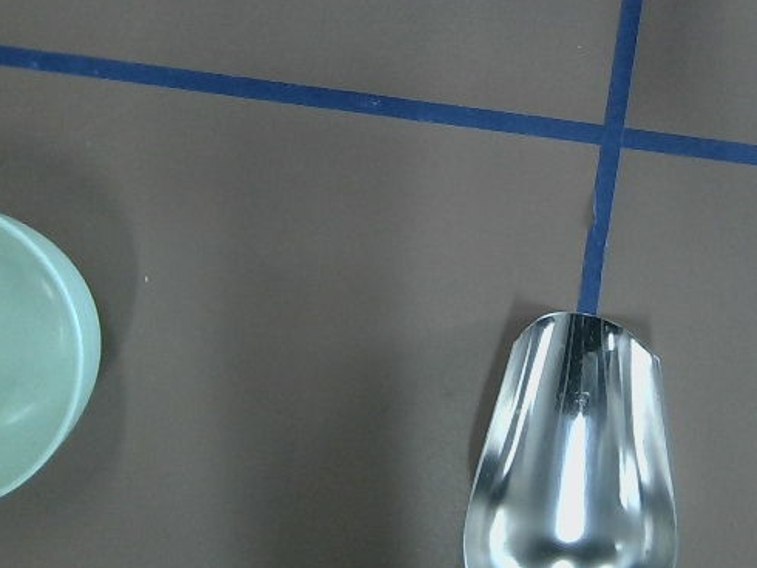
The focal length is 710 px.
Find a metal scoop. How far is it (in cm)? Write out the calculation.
Location: (580, 465)
Edges: (482, 449), (668, 449)
Size in the image = 668 - 482 = 186 px
True size ≈ 9.0 cm
Distance = focal length × true size / size in the image = 710 × 9.0 / 186 = 34.4 cm
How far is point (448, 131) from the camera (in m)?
0.355
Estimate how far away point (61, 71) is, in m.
0.355
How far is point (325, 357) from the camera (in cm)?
35.9
